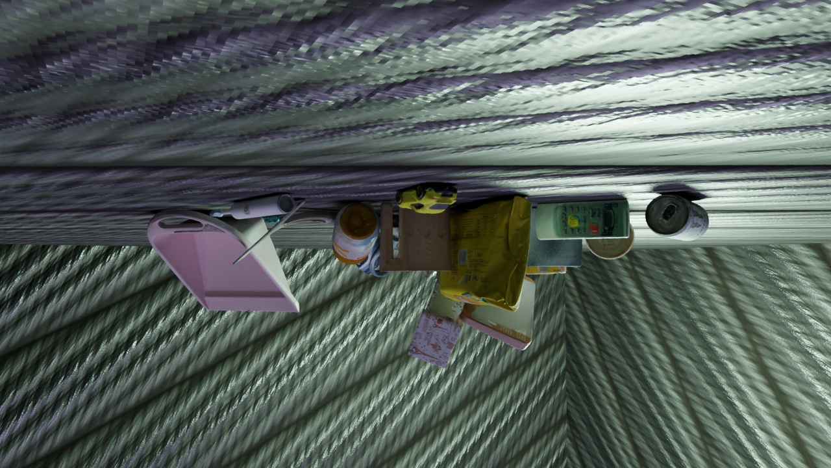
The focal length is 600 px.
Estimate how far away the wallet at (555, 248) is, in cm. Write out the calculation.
Edges: (535, 207), (535, 267)
Actual size ≈ 9.9 cm
Apparent size = 267 - 207 = 60 px
Distance = focal length * actual size / apparent size = 600 * 9.9 / 60 = 99.0 cm
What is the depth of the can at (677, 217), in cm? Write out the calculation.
Edges: (645, 217), (708, 217)
Actual size ≈ 8.9 cm
Apparent size = 708 - 645 = 63 px
Distance = focal length * actual size / apparent size = 600 * 8.9 / 63 = 84.8 cm
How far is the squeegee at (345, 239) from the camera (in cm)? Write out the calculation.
Edges: (238, 256), (369, 256)
Actual size ≈ 22.0 cm
Apparent size = 369 - 238 = 131 px
Distance = focal length * actual size / apparent size = 600 * 22.0 / 131 = 100.8 cm
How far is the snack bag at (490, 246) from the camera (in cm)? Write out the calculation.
Edges: (514, 196), (513, 310)
Actual size ≈ 17.4 cm
Apparent size = sqrt((514 - 513)^2 + (310 - 196)^2) = 114 px
Distance = focal length * actual size / apparent size = 600 * 17.4 / 114 = 91.6 cm
